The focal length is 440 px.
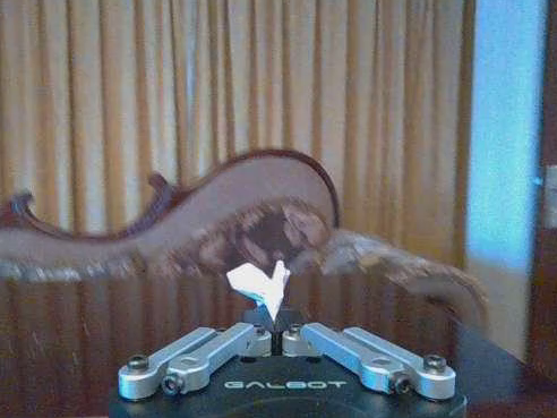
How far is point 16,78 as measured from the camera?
2226mm

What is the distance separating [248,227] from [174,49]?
1.210 meters

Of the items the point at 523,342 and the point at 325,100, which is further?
the point at 325,100

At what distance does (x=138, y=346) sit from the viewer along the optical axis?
1.563 feet

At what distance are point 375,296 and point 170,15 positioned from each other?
84.53 inches

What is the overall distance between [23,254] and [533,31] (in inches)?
87.92

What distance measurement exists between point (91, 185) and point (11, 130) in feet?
1.616

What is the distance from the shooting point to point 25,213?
5.929ft

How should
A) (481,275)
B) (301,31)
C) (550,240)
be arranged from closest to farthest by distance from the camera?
(550,240) → (481,275) → (301,31)

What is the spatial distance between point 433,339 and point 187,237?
4.743 feet

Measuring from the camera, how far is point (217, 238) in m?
1.695

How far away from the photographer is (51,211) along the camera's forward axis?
2307mm

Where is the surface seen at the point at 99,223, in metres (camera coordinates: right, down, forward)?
(-0.982, 0.081, 2.361)

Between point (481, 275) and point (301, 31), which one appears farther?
point (301, 31)

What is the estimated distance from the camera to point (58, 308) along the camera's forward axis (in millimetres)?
582

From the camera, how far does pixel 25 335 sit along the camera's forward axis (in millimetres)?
493

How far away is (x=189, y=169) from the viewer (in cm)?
241.1

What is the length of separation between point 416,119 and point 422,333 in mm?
2314

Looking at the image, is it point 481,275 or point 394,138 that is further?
point 394,138

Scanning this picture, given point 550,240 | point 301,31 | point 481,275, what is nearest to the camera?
point 550,240

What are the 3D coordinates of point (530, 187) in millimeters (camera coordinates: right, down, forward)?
(1018, -87, 1859)

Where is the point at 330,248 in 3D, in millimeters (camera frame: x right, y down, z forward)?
(190, 149, 1674)

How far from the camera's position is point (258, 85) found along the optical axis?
248.1cm
